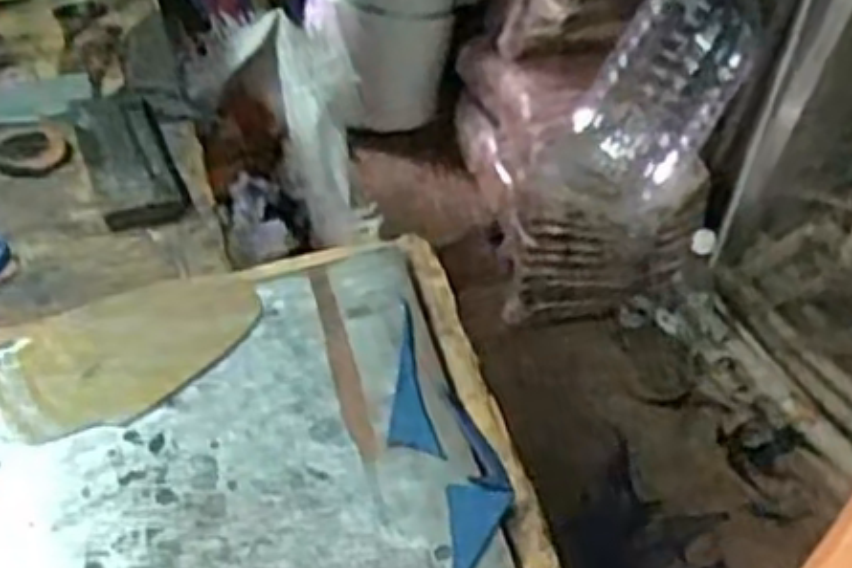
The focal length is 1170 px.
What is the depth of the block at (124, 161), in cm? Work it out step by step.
Edge pixels: (103, 97), (153, 227)
True size: about 9.6 cm
Apparent size = sqrt((153 - 103)^2 + (227 - 97)^2) = 139 px
Depth = focal length * true size / apparent size = 1170 * 9.6 / 139 = 80.8 cm
